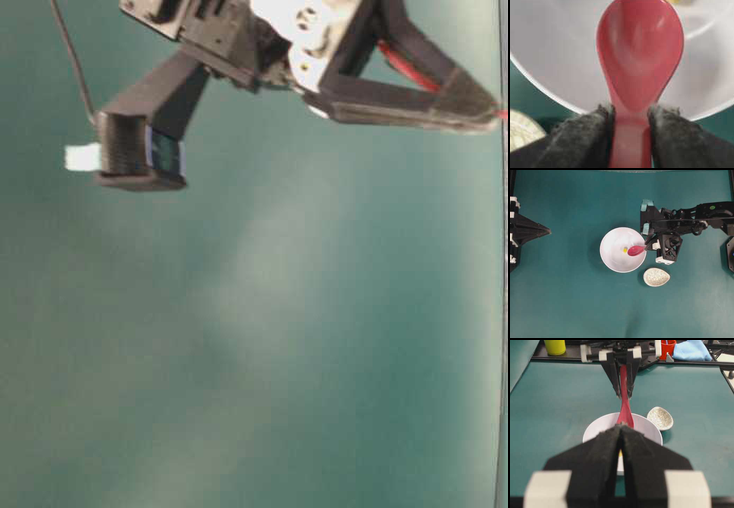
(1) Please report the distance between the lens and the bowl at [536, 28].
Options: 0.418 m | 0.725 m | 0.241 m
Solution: 0.241 m
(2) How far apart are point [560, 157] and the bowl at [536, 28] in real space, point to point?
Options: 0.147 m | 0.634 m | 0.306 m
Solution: 0.147 m
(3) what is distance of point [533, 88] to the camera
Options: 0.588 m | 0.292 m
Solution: 0.292 m
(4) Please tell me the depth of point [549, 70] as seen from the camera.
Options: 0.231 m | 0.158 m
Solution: 0.231 m
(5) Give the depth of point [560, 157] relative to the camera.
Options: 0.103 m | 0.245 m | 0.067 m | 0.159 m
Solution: 0.103 m
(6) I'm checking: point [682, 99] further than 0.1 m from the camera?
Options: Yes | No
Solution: Yes
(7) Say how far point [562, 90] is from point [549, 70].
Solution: 0.013 m
